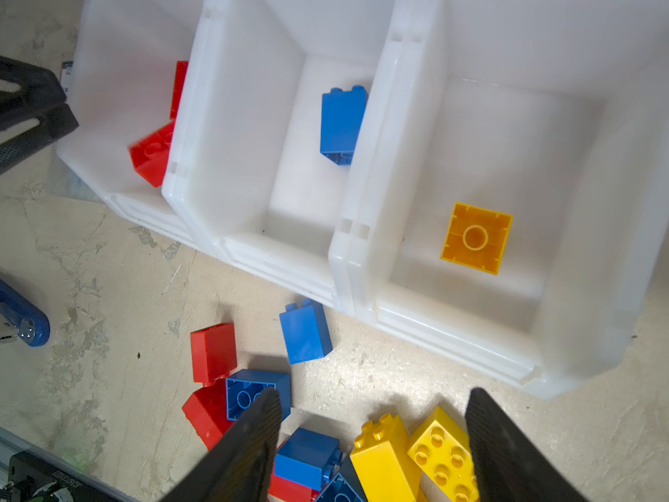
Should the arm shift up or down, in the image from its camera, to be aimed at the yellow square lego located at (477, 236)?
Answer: Up.
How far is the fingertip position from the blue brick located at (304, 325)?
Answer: 13.6 centimeters.
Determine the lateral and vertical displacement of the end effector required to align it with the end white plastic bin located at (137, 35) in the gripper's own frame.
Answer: 18.5 centimeters to the left, 12.7 centimeters up.
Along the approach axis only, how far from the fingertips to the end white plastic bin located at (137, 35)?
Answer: 21.1 centimeters.
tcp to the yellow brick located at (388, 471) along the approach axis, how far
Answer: 4.1 centimeters.
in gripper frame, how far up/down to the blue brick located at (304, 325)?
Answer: 6.2 centimeters down.
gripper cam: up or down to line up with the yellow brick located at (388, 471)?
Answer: Down.
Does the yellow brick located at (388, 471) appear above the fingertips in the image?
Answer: No.
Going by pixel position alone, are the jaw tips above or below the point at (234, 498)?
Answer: Above.
